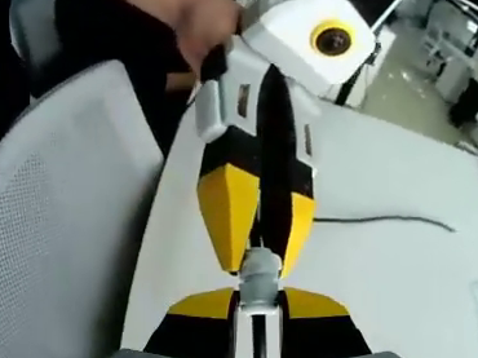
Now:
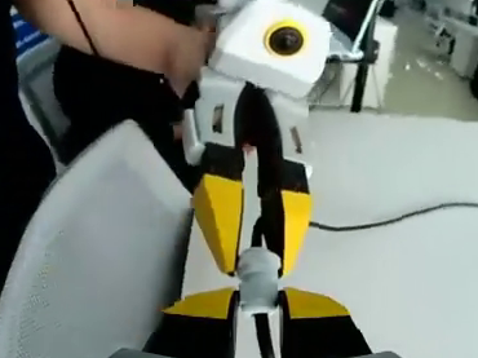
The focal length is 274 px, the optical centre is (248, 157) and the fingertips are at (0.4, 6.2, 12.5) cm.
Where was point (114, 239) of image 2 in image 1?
[76, 188]
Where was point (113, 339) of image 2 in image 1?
[61, 300]
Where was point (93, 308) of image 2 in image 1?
[45, 263]
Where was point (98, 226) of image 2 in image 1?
[62, 172]
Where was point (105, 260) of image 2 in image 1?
[63, 211]
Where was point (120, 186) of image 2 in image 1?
[94, 131]
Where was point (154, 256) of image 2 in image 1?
[115, 213]
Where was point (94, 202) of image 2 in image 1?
[63, 143]
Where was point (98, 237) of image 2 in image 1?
[60, 183]
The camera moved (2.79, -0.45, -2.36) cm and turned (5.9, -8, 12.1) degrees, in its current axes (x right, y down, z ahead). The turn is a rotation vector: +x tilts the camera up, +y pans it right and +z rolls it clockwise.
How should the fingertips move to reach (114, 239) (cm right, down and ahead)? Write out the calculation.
In image 1: (76, 188)
Lens distortion: too large to triangulate
Depth ≈ 29.1 cm
Right of the camera ≈ -16.2 cm
Down from the camera ≈ 10.0 cm
Offset = (right, down, depth) - fingertips = (-16.2, 10.0, 29.1) - (0.4, 6.2, 12.5) = (-16.6, 3.8, 16.6) cm
Is that point where the fingertips would close? no
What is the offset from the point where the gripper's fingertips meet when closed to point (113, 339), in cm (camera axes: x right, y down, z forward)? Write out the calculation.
In image 1: (61, 300)
Lens distortion: too large to triangulate
Depth ≈ 23.0 cm
Right of the camera ≈ -15.3 cm
Down from the camera ≈ 20.5 cm
Offset = (right, down, depth) - fingertips = (-15.3, 20.5, 23.0) - (0.4, 6.2, 12.5) = (-15.7, 14.3, 10.5) cm
Is that point where the fingertips would close? no
